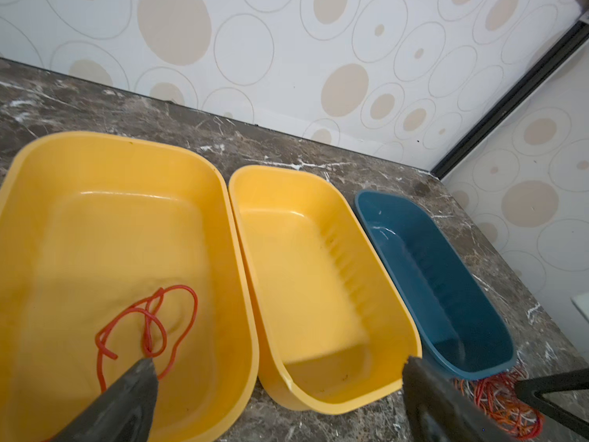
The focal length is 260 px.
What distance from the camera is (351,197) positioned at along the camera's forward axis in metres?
0.502

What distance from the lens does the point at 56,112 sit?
311 mm

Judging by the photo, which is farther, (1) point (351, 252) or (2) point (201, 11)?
(2) point (201, 11)

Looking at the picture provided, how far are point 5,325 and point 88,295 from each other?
2.05 inches

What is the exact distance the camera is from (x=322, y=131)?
619 mm

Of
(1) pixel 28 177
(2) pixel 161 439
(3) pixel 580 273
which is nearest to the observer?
(2) pixel 161 439

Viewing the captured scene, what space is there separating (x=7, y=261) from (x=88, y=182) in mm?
109

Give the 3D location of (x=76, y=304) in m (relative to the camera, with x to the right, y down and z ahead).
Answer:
(-0.175, 0.063, 0.200)

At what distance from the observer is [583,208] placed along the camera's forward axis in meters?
0.586

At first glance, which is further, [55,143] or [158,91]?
[158,91]

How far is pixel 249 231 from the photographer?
1.078 feet

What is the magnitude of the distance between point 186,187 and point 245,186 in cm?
6.8

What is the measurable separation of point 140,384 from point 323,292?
26.1cm

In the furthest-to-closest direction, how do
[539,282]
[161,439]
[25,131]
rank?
[539,282], [25,131], [161,439]

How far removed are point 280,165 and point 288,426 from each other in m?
0.346

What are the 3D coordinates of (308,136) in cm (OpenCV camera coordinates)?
(3.0, -18.1, 61.4)

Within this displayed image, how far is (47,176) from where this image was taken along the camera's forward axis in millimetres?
216

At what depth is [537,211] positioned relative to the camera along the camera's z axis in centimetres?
64.7

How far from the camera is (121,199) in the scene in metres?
0.272

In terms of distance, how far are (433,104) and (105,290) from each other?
73.5cm

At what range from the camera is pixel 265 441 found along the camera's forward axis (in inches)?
8.26

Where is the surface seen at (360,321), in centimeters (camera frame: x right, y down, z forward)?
(7.7, 11.1, 31.6)
